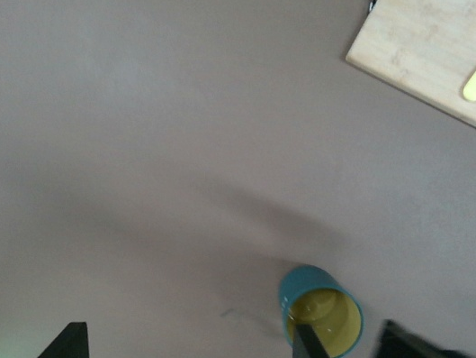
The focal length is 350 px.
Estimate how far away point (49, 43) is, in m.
0.46
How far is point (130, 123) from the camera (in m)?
0.46
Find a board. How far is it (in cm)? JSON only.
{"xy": [431, 46], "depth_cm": 39.7}
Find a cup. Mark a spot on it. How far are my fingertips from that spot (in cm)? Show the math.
Where the fingertips would meet: at (190, 343), depth ~ 16.4 cm
Cup: at (323, 308), depth ~ 43.9 cm
Ahead = object depth - fingertip depth = 43.9 - 16.4 = 27.5 cm
Right of the fingertips ~ 15.1 cm
Down from the fingertips ~ 6.1 cm
Distance = sqrt(ahead**2 + right**2 + down**2) = sqrt(27.5**2 + 15.1**2 + 6.1**2) = 32.0 cm
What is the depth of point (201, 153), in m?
0.45
